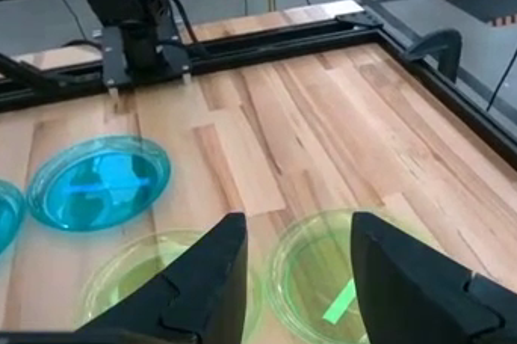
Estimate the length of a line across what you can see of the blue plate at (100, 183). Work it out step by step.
Physical size ~ 15.3 cm
Edges: (29, 201), (170, 166)
Size in pixels = sqrt((170 - 29)**2 + (201 - 166)**2) = 145 px
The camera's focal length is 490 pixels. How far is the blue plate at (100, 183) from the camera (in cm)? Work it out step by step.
Distance from the camera = focal length * physical size / size in pixels = 490 * 15.3 / 145 = 51.7 cm
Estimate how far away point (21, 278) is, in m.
0.446
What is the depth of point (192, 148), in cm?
58.9
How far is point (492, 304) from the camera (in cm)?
6.5
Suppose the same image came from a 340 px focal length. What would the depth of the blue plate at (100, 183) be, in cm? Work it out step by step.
Distance from the camera = focal length * physical size / size in pixels = 340 * 15.3 / 145 = 35.9 cm
